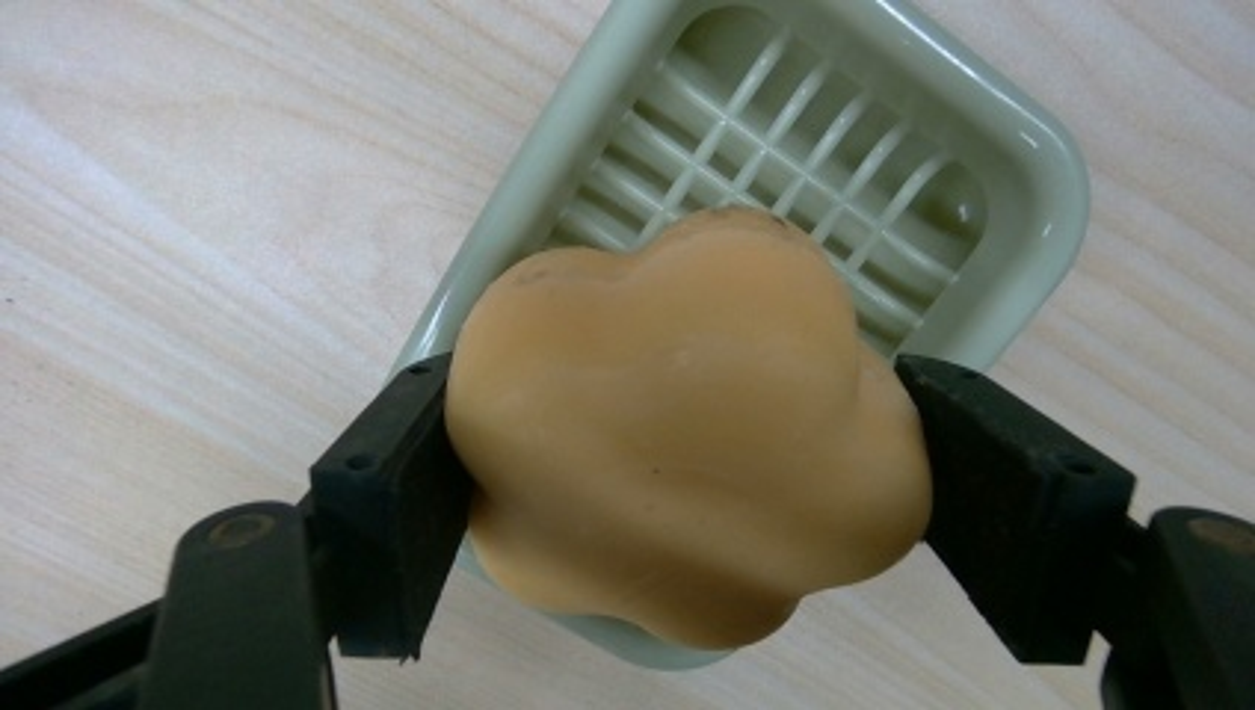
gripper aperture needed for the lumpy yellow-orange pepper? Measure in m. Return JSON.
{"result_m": 0.057}
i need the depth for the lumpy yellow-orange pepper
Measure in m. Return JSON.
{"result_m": 0.071}
